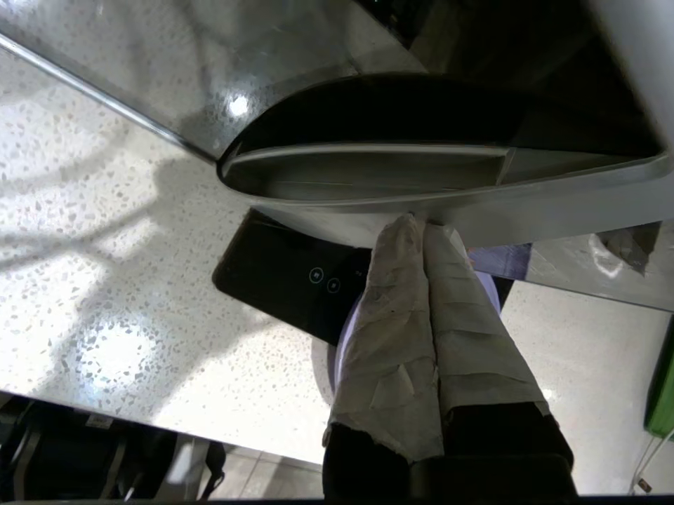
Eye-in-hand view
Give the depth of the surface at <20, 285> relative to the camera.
26 cm
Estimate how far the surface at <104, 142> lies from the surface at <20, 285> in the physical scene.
9 cm
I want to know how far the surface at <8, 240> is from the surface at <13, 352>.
6 cm
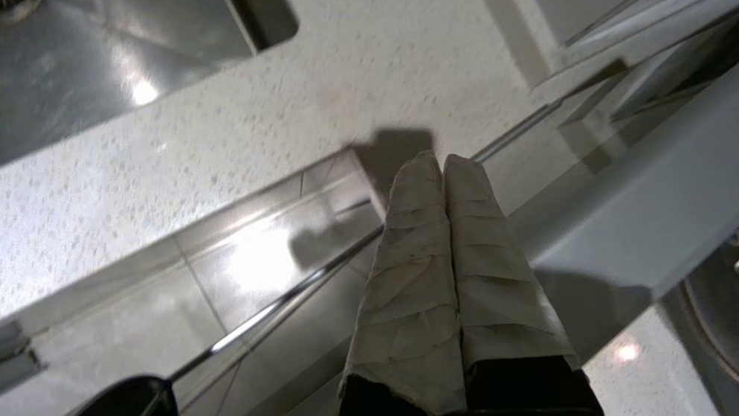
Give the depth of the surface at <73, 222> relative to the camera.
38 cm
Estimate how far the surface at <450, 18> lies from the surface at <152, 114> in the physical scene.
25 cm
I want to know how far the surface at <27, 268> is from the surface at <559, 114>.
43 cm
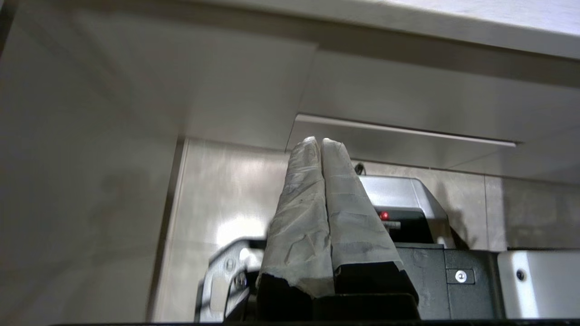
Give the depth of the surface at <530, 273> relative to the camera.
28 cm
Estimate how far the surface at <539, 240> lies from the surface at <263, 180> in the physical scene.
106 cm
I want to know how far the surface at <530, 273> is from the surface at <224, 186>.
91 cm
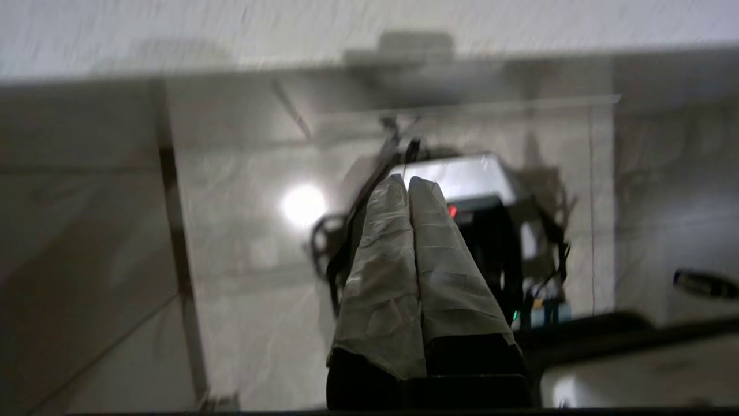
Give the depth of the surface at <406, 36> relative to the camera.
23 cm
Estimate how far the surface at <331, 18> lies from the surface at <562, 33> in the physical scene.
14 cm
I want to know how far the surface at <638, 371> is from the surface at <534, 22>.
28 cm
